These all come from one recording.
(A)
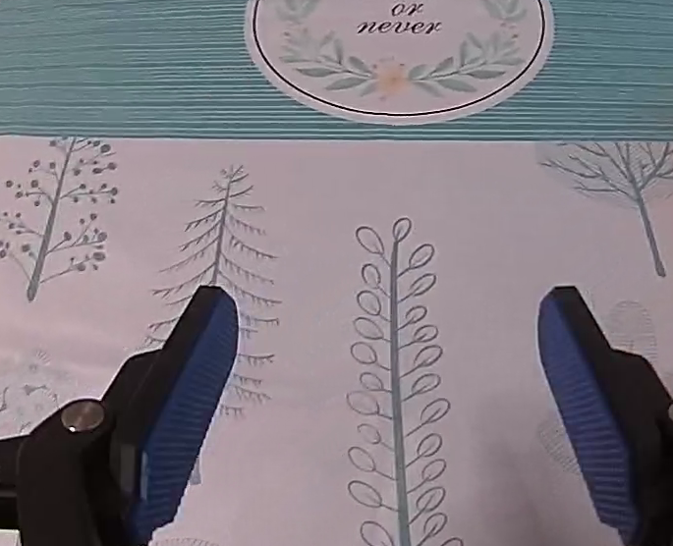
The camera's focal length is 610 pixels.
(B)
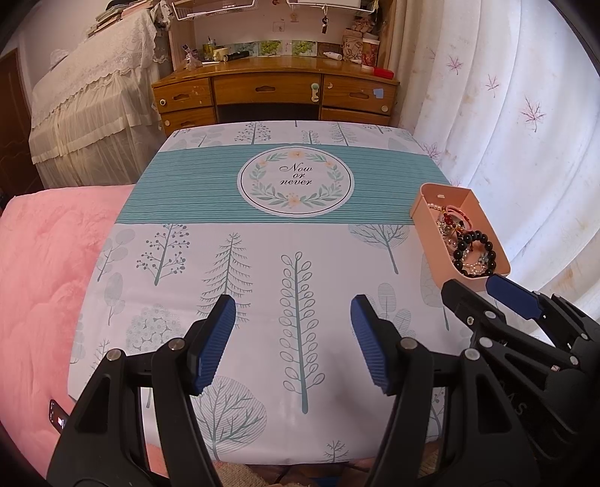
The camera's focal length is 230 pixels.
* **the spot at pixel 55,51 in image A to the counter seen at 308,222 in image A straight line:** 0.235 m
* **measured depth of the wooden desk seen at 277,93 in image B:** 0.885 m
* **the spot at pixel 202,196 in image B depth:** 0.362 m
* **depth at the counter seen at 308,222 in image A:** 0.297 m
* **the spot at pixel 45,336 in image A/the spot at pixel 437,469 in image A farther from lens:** The spot at pixel 45,336 in image A
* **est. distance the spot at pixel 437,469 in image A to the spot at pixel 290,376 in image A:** 0.074 m
